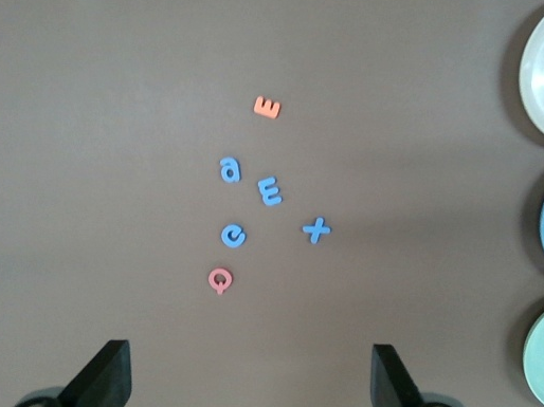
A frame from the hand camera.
Check whether the distance from the camera to the spot at pixel x=509, y=56 exceeds 0.7 meters. Write 1 for yes and 0 for no.
0
Would you say the spot at pixel x=76, y=391 or the spot at pixel x=251, y=210 is farther from the camera?
spot at pixel x=251, y=210
Is the gap between the camera and the spot at pixel x=180, y=186 smaller than 1.1 meters? Write 1 for yes and 0 for no.
1
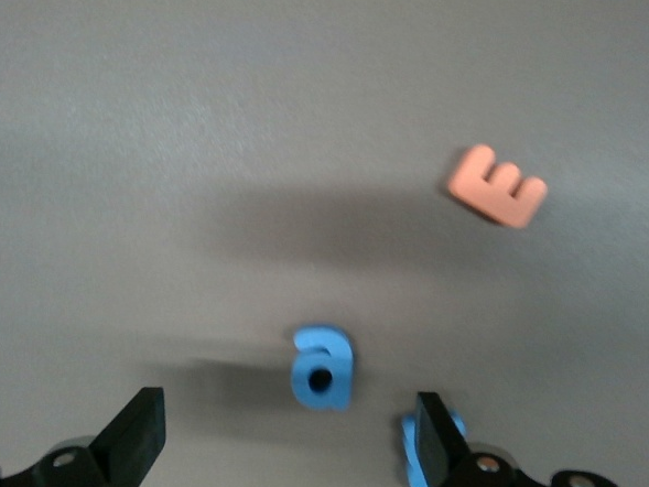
Check whether the distance from the camera to the spot at pixel x=642, y=10 exceeds 0.4 meters. Write 1 for yes and 0 for no.
0
Is the gap between the camera and the spot at pixel x=638, y=1 smaller than 0.1 meters? Write 1 for yes and 0 for no.
0
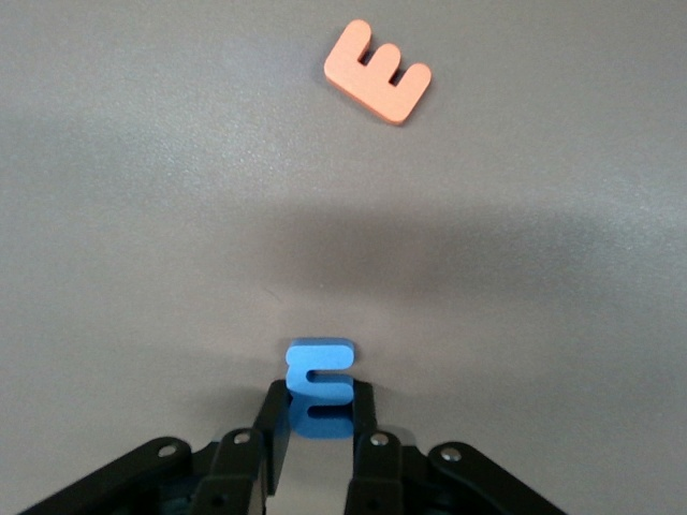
Check whether the distance from the camera to the spot at pixel x=176, y=291 exceeds 0.063 meters. Write 1 for yes and 0 for no.
1
Is the gap between the camera and the spot at pixel x=265, y=246 smaller than 0.06 meters? Write 1 for yes and 0 for no.
0
